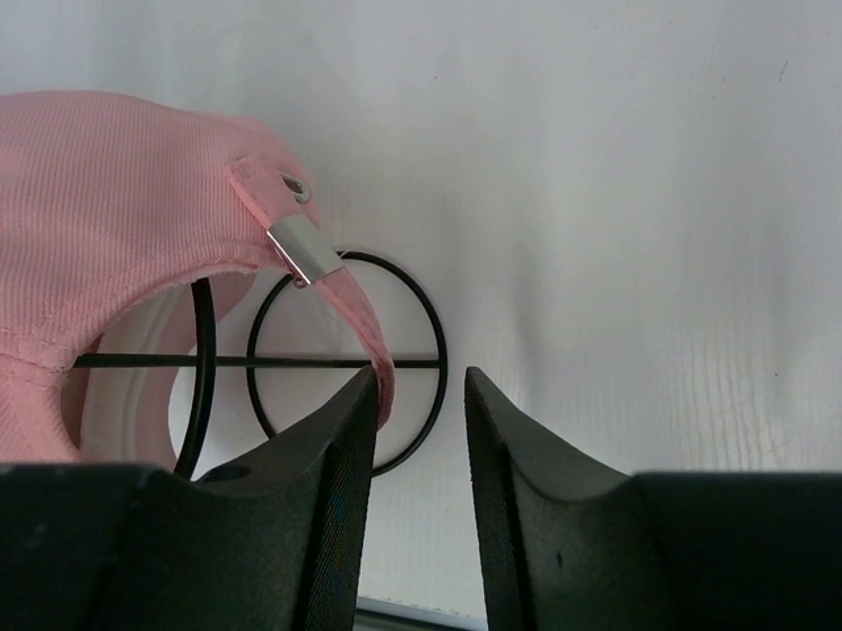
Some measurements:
The Euclidean distance from the gripper fingertips to the pink hat at (119, 224) is 8.8 cm.
